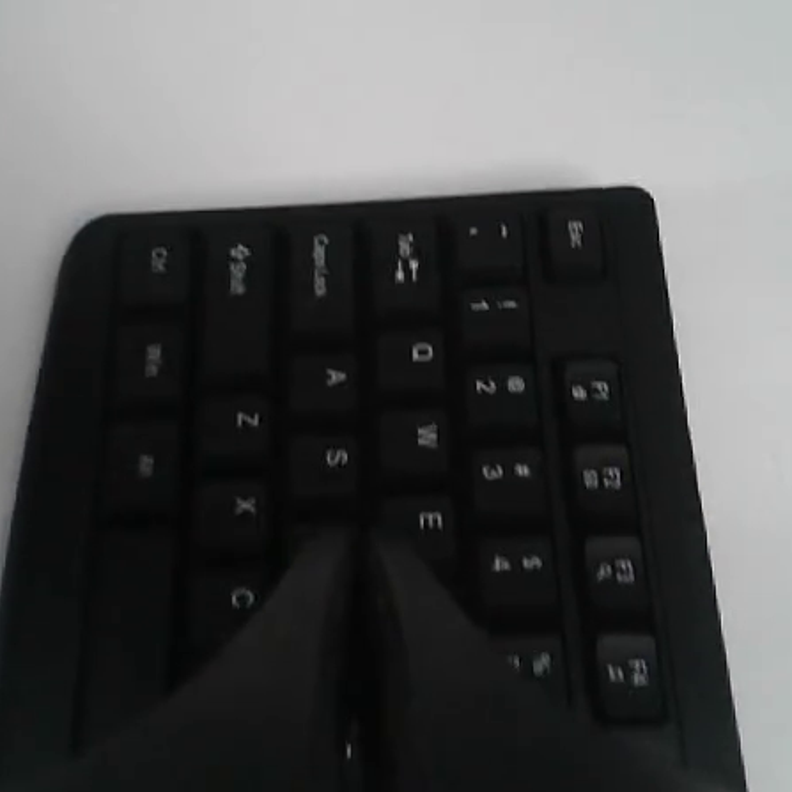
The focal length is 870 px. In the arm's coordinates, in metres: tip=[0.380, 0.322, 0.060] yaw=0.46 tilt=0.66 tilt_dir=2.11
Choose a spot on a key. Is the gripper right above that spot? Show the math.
Key: at (140, 473)
Spot straight below the gripper: (364, 642)
Gap right in the image ~ -0.047 m
Gap up in the image ~ 0.033 m
Image right, in the arm's axes = (cos(yaw), sin(yaw)) = (cos(0.46), sin(0.46)) = (0.896, 0.444)
Image up, in the arm's axes = (-sin(yaw), cos(yaw)) = (-0.444, 0.896)
Move = gap right * image right + gap up * image up = -0.047 * (0.896, 0.444) + 0.033 * (-0.444, 0.896) = (-0.057, 0.009) m
Goal = tip + move = (0.380, 0.322) + (-0.057, 0.009) = (0.323, 0.331) m
Length of the move = sqrt((-0.057)**2 + 0.009**2) = 0.058 m
Lined up (within 0.02 m)? 0.058 >= 0.02, so no
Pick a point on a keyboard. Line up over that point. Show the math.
Keyboard: at (443, 372)
Spot straight below the gripper: (364, 642)
Gap right in the image ~ 0.016 m
Gap up in the image ~ 0.056 m
Image right, in the arm's axes = (cos(yaw), sin(yaw)) = (cos(0.46), sin(0.46)) = (0.896, 0.444)
Image up, in the arm's axes = (-sin(yaw), cos(yaw)) = (-0.444, 0.896)
Move = gap right * image right + gap up * image up = 0.016 * (0.896, 0.444) + 0.056 * (-0.444, 0.896) = (-0.011, 0.057) m
Goal = tip + move = (0.380, 0.322) + (-0.011, 0.057) = (0.369, 0.379) m
Length of the move = sqrt((-0.011)**2 + 0.057**2) = 0.058 m
Lined up already (within 0.02 m)? 0.058 >= 0.02, so no
